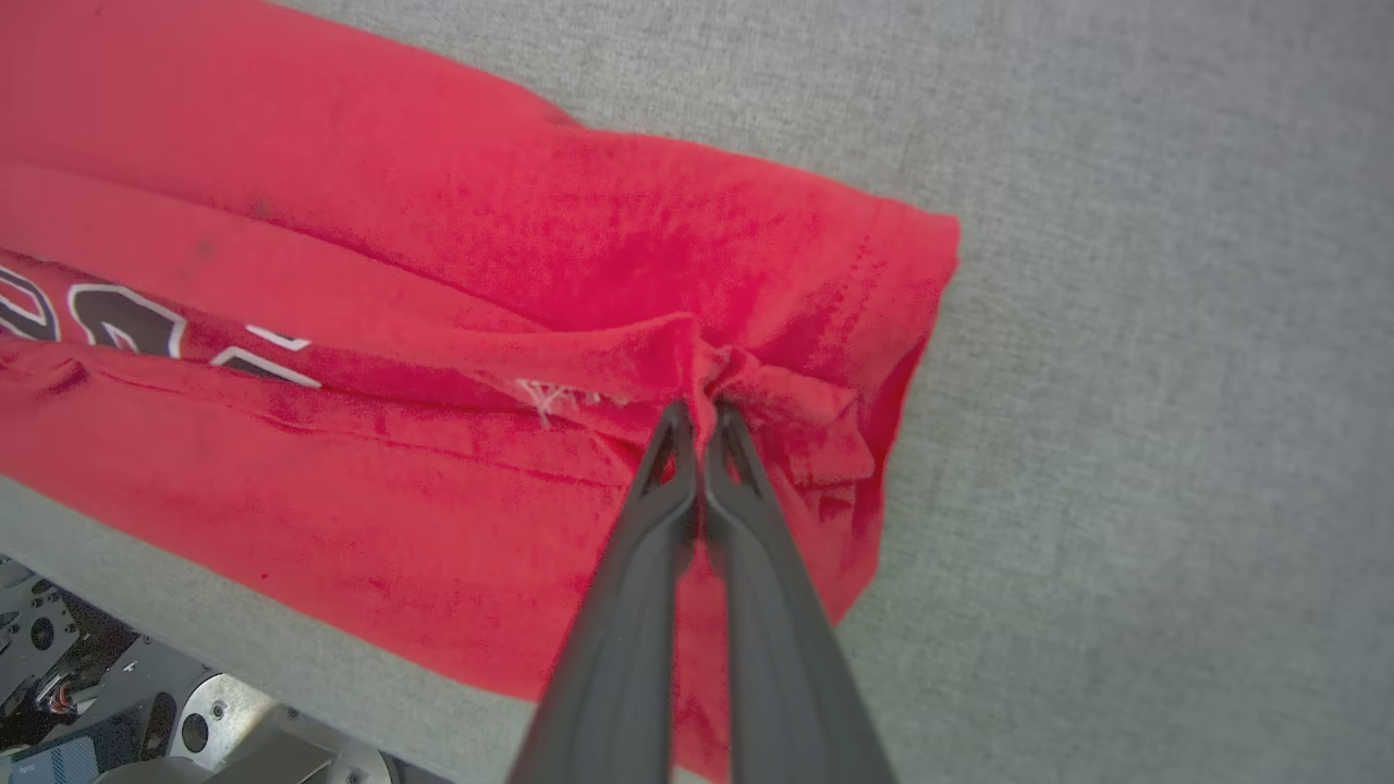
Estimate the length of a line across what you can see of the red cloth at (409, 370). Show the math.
Physical span ≈ 14.7 cm
Endpoints: (330, 622), (501, 81)
Apparent span = sqrt((501 - 330)^2 + (622 - 81)^2) = 567 px
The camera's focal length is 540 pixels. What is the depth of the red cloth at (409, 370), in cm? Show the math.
Depth = focal length * physical span / apparent span = 540 * 14.7 / 567 = 14.0 cm
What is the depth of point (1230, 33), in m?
0.123
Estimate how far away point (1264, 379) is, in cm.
11.7
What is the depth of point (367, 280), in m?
0.129
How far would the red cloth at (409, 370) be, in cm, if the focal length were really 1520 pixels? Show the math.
Depth = focal length * physical span / apparent span = 1520 * 14.7 / 567 = 39.4 cm
